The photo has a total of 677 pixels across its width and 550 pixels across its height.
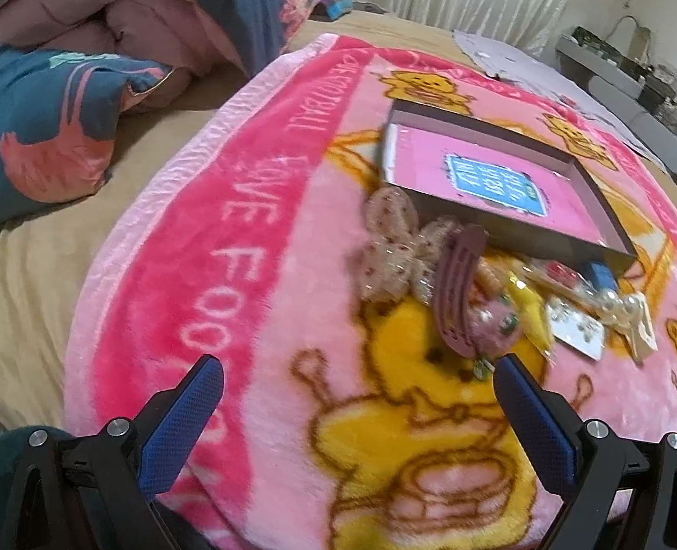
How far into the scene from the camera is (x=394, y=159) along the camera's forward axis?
356mm

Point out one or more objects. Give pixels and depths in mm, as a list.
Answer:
- tray [497,179]: 355 mm

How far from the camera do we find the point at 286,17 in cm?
42.6

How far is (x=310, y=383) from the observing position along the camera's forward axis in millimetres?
185

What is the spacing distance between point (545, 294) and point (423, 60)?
654mm

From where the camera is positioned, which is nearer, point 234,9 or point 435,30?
point 234,9

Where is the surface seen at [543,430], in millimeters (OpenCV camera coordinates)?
(55, 43, 70)

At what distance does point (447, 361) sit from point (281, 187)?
0.211 metres

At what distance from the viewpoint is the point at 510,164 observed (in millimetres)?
397

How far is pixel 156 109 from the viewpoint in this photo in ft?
1.392

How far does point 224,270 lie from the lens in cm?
23.5

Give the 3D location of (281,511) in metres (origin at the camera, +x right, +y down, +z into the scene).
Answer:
(-0.034, 0.135, 0.151)

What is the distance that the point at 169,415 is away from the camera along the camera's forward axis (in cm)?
7.4

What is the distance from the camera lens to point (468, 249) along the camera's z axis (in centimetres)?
22.9

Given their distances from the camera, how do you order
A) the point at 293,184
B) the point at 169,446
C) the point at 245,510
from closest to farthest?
the point at 169,446
the point at 245,510
the point at 293,184

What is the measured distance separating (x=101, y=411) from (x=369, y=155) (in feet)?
1.154

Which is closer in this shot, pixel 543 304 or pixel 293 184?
pixel 543 304

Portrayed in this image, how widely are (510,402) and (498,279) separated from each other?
0.164 meters
